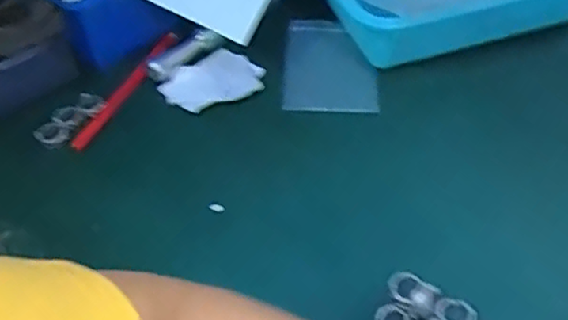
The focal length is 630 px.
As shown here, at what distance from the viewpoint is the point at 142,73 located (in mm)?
561

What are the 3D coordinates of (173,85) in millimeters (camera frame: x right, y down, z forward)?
(-99, -66, 558)

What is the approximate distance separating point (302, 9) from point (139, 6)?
0.535 ft

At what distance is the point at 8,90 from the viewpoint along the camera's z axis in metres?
0.542

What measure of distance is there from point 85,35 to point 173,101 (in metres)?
0.100

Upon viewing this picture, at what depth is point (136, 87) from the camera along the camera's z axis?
1.831ft

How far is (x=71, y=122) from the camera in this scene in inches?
21.30

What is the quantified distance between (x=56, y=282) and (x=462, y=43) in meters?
0.422

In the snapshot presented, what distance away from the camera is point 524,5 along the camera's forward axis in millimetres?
520

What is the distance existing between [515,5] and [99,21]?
0.355m

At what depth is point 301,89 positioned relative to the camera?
545 millimetres

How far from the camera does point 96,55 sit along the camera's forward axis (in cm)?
58.2

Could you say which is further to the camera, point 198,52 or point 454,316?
point 198,52

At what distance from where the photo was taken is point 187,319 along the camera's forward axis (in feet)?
0.802

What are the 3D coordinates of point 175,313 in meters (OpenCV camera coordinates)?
(-0.043, 0.060, 0.248)

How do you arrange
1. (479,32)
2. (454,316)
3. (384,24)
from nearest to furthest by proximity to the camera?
(454,316) → (384,24) → (479,32)

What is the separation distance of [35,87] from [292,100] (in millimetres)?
229

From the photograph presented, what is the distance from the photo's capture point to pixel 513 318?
1.730 feet

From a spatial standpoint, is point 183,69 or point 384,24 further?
point 183,69

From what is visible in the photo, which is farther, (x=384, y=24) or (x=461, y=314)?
(x=384, y=24)

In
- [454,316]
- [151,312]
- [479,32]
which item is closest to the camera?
[151,312]

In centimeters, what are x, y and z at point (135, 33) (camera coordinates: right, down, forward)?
(-14.6, -12.4, 61.1)

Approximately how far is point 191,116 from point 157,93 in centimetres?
4.1
